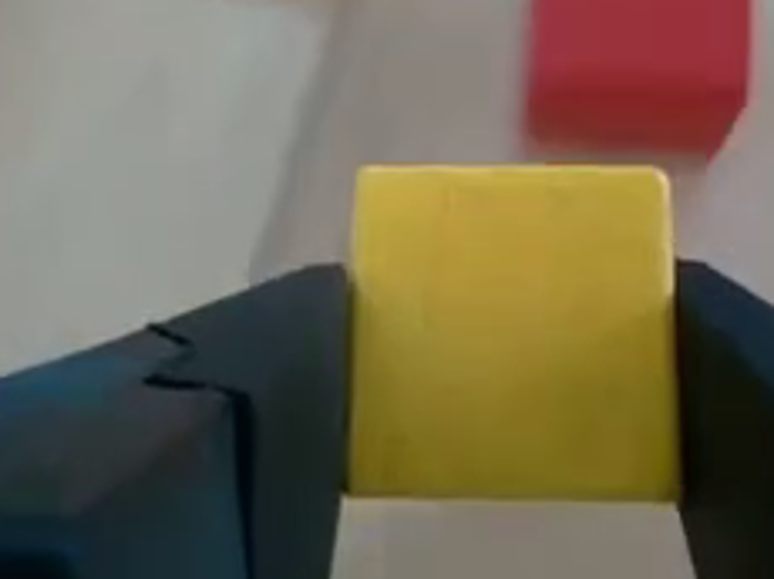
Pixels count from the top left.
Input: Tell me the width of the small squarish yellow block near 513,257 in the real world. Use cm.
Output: Approx. 2.8 centimeters
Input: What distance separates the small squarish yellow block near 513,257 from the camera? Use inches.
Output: Approx. 3.8 inches
